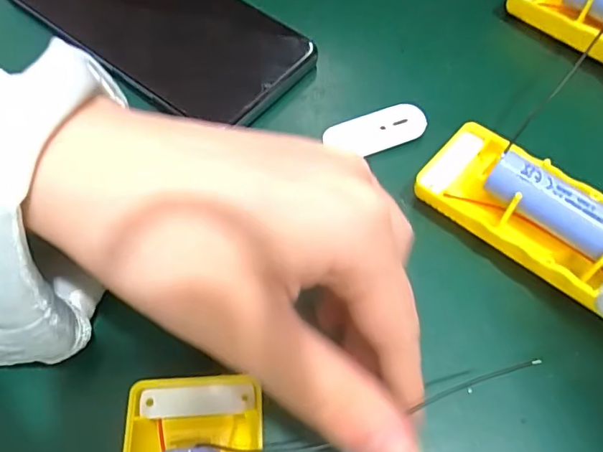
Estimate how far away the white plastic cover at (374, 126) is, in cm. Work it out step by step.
Endpoints: (326, 144), (423, 112)
Real size ≈ 4.7 cm
Size in pixels = √((423 - 326)² + (144 - 112)²) = 102 px
Focal length ≈ 510 px
Depth = focal length × real size / size in pixels = 510 × 4.7 / 102 = 23.5 cm
